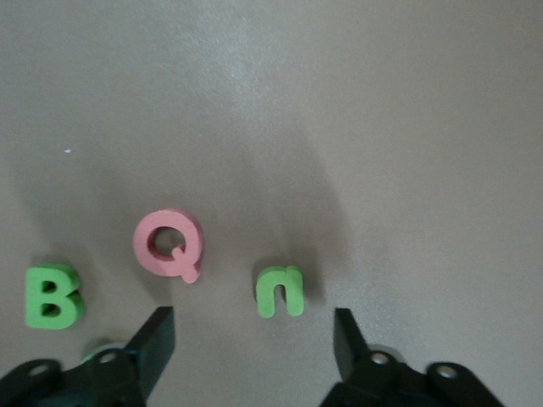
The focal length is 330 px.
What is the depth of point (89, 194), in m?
0.164
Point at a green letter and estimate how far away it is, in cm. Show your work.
Location: (55, 305)
Edges: (54, 329), (56, 265)
Size in pixels = √((56 − 54)² + (329 − 265)²) = 64 px
Physical size ≈ 3.3 cm
Depth = focal length × physical size / size in pixels = 330 × 3.3 / 64 = 17.0 cm
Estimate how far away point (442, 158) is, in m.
0.164
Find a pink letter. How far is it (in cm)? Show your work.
Location: (183, 263)
Edges: (134, 241), (202, 248)
Size in pixels = √((202 − 134)² + (248 − 241)²) = 68 px
Physical size ≈ 3.3 cm
Depth = focal length × physical size / size in pixels = 330 × 3.3 / 68 = 16.0 cm
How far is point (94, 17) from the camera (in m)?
0.153
